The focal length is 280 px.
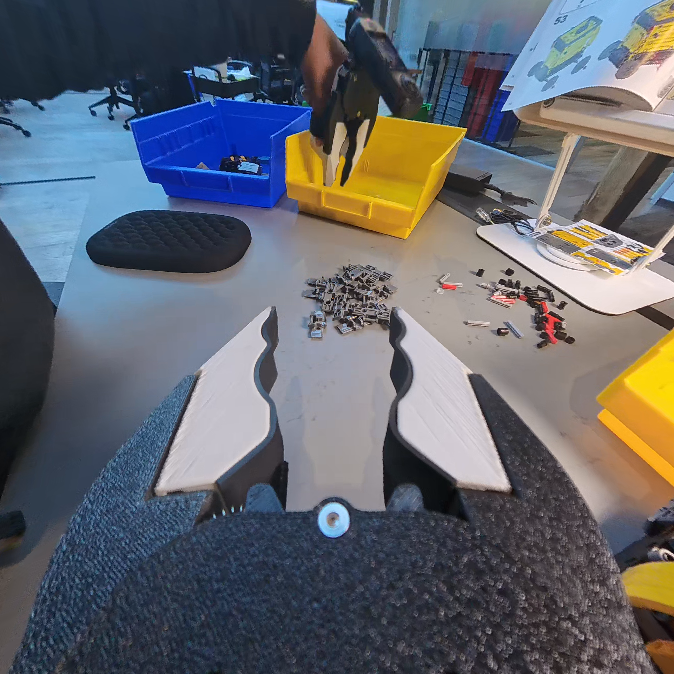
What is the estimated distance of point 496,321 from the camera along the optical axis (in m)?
0.303

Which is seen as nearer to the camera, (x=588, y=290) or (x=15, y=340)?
(x=15, y=340)

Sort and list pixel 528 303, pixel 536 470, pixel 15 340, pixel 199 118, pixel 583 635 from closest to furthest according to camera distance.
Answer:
pixel 583 635 → pixel 536 470 → pixel 15 340 → pixel 528 303 → pixel 199 118

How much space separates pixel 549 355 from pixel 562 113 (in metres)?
0.276

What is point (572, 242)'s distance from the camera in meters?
0.418

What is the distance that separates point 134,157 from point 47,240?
1.637 metres

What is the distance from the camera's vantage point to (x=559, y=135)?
4246 mm

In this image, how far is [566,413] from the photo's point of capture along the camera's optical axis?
22.8 cm

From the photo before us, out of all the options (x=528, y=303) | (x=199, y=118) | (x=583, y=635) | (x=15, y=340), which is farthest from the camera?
(x=199, y=118)

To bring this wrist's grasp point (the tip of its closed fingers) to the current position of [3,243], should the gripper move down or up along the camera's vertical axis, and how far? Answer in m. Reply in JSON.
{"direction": "up", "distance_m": 0.057}

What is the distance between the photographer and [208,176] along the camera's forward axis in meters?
0.430

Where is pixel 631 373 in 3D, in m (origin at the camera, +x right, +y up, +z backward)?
(0.192, -0.024, -0.185)

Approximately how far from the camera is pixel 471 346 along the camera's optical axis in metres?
0.276

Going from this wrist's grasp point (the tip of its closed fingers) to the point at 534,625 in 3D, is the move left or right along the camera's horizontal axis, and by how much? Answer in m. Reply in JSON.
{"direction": "right", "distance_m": 0.028}

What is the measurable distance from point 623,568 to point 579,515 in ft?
0.473

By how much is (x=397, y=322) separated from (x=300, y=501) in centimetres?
12.9

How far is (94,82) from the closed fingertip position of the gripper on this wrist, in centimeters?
39.8

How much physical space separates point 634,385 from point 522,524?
20.6 cm

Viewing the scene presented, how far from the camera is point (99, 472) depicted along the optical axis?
0.179 m

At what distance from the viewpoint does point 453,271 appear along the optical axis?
36.9cm

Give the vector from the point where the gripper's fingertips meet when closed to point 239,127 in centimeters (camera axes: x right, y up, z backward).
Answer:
(-21.2, 44.2, -46.5)

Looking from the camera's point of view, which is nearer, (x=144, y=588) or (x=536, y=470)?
(x=144, y=588)

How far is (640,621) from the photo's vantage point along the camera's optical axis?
11.5 centimetres

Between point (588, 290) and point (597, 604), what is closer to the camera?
point (597, 604)

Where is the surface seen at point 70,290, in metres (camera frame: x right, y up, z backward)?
(-0.282, 0.049, -0.299)

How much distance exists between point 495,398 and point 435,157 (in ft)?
2.053

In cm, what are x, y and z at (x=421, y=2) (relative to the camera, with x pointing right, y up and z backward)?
(125.1, 493.8, -417.1)
